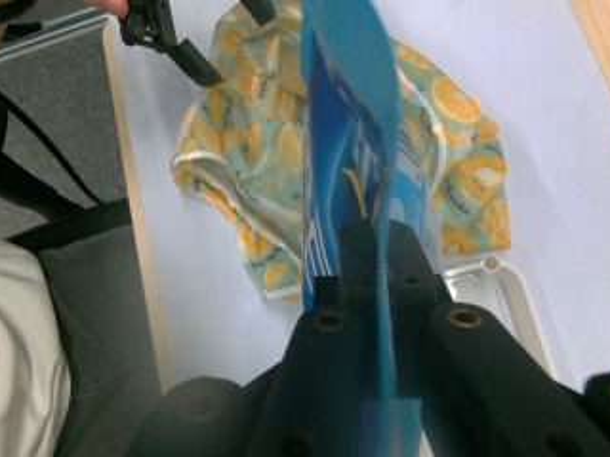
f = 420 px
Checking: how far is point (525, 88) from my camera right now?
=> 413mm, roughly.
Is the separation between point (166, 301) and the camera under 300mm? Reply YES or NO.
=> NO
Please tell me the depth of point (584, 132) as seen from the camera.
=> I'd estimate 395mm.
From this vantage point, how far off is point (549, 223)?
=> 385mm.
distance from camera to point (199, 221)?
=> Depth: 441mm.
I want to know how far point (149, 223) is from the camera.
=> It's 451mm away.
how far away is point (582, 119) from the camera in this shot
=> Depth: 398mm.
